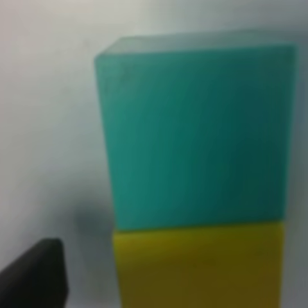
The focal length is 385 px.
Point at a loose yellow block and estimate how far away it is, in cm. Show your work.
Pixel: (198, 265)
Endpoints: (116, 265), (281, 265)
Span in pixels = 281 - 116 = 165 px
True span ≈ 4.2 cm
Depth = focal length * true span / span in pixels = 385 * 4.2 / 165 = 9.8 cm
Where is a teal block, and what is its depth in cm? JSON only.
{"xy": [195, 128], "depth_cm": 8.7}
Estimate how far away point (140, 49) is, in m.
0.085
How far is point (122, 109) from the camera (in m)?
0.084
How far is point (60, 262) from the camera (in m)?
0.114
